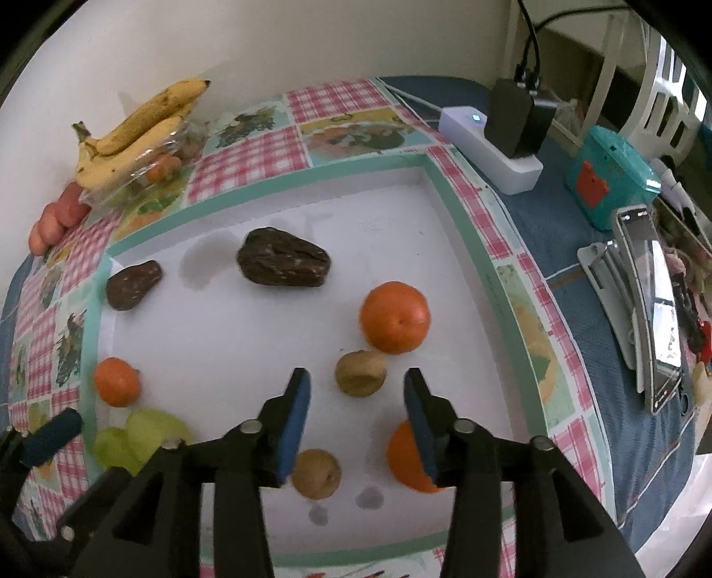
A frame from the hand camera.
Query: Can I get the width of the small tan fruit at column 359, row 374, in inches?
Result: 1.0 inches
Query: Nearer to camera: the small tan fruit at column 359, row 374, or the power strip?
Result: the small tan fruit
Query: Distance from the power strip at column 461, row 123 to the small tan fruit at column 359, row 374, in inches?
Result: 9.6 inches
